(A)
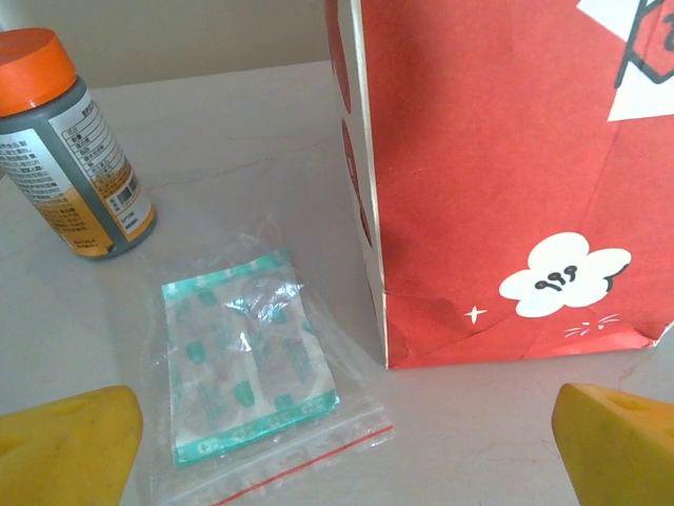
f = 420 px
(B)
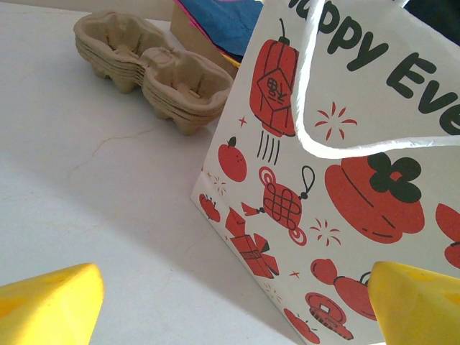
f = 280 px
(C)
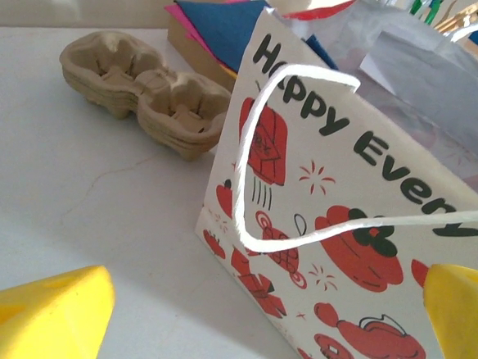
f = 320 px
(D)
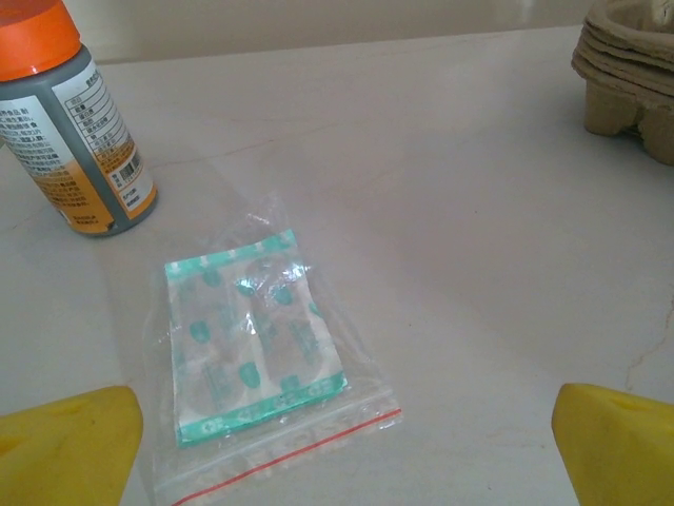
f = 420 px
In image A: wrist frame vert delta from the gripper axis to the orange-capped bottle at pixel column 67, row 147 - up 0.033 meters
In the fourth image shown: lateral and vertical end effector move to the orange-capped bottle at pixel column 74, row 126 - left 0.123 meters and up 0.042 meters
